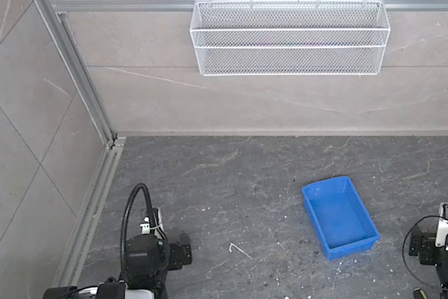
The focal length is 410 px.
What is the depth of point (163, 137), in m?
1.227
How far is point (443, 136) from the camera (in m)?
1.243
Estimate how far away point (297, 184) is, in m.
1.117
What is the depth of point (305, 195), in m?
1.017
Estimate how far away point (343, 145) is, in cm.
120.8
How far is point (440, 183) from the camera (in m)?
1.124
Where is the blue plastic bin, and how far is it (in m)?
(341, 220), 1.007 m
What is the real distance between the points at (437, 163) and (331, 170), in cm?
30.8
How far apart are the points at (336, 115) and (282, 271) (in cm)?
51.4
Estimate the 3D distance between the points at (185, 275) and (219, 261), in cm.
8.3
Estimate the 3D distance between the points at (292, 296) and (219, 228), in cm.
25.4
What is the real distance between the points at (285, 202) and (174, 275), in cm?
33.3
